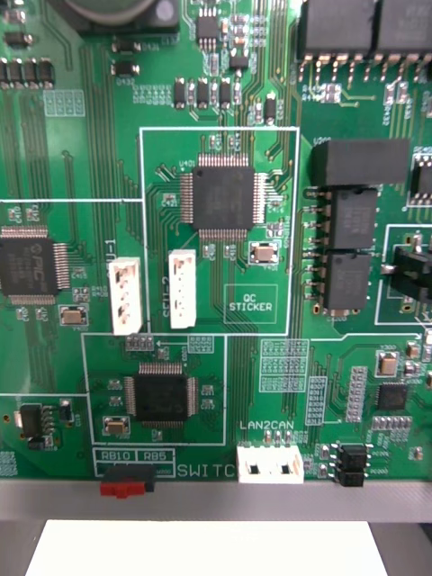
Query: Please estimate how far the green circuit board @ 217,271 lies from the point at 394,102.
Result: About 13.8 cm.
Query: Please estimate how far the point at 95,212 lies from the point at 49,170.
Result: About 3.5 cm.
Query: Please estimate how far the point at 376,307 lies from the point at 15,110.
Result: About 24.6 cm.
